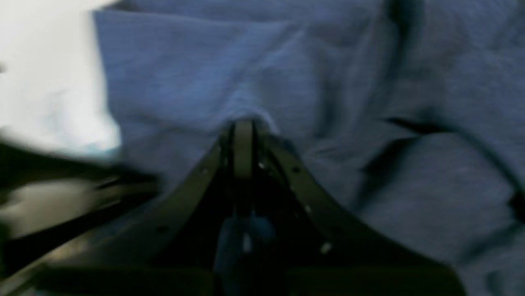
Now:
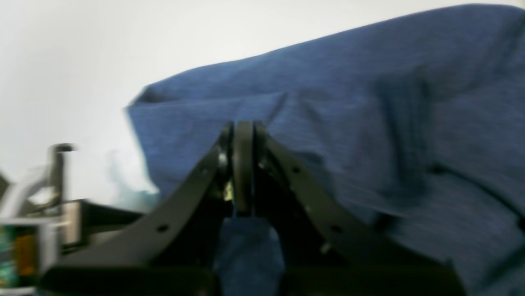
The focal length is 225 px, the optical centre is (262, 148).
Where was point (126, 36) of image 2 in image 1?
out of view
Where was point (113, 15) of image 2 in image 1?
out of view
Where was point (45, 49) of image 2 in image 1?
out of view
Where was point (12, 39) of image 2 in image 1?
out of view
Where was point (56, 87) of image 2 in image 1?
out of view
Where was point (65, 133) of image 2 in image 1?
out of view
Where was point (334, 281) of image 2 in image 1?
on the gripper
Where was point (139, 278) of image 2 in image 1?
on the gripper
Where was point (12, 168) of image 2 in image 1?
out of view
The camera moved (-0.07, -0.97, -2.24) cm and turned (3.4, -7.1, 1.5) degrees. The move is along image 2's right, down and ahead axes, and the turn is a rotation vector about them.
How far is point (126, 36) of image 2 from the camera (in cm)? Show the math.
In image 1: out of view, so can't triangulate
Depth by eye: about 19.3 cm
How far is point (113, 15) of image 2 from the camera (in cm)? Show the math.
In image 1: out of view, so can't triangulate
Depth by eye: about 19.5 cm
